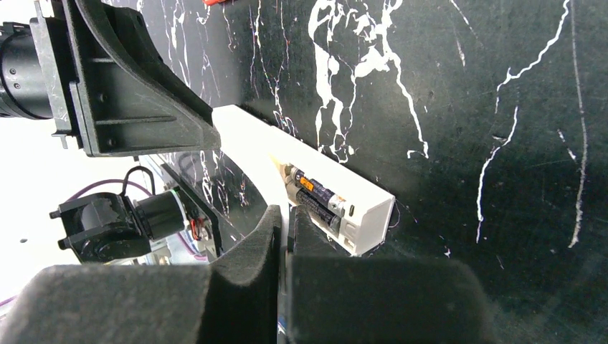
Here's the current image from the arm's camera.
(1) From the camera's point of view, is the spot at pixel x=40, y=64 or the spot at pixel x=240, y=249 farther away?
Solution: The spot at pixel x=40, y=64.
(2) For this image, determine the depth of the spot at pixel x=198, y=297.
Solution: ~1.5 in.
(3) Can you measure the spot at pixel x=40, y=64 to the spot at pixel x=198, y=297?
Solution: ~8.7 in.
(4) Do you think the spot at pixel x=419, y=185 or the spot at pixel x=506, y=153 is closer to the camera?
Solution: The spot at pixel x=506, y=153.
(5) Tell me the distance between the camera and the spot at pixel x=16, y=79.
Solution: ~7.8 in.
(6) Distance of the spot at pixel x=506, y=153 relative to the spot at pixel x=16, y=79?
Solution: ~10.9 in.
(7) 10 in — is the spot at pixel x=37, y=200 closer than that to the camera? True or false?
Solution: False.
